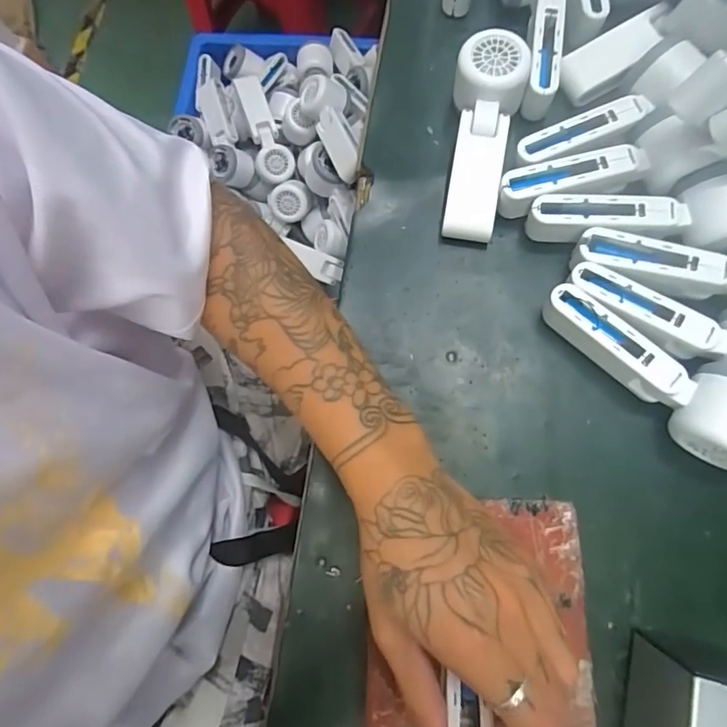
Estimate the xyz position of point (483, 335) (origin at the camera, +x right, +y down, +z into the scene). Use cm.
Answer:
(9.4, -2.4, 39.1)

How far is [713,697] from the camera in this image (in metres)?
0.267

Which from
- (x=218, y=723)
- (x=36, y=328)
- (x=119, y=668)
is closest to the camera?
(x=36, y=328)

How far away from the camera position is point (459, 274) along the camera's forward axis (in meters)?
0.403

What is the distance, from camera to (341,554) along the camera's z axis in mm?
370

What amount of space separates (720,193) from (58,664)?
50.1 cm

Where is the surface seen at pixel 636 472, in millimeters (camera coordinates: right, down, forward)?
(194, 75, 363)

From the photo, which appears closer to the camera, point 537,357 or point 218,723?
point 537,357

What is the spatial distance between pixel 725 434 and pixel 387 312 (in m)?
0.239

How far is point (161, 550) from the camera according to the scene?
380 mm

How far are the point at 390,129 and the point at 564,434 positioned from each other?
28.5 centimetres

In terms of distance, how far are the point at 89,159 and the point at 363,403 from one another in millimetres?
188

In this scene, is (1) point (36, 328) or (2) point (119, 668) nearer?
(1) point (36, 328)

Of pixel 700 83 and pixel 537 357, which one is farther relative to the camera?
pixel 537 357

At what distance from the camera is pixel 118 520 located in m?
0.330

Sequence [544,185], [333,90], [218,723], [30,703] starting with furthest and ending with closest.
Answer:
[333,90]
[218,723]
[544,185]
[30,703]

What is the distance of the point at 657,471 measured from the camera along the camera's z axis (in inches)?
14.23

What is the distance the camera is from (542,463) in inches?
14.57

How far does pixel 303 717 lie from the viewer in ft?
1.159

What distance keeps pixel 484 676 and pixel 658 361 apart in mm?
221

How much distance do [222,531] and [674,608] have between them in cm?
36.8

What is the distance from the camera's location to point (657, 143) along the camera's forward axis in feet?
1.184

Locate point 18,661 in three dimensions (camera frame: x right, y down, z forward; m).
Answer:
(-0.161, 0.138, 0.258)
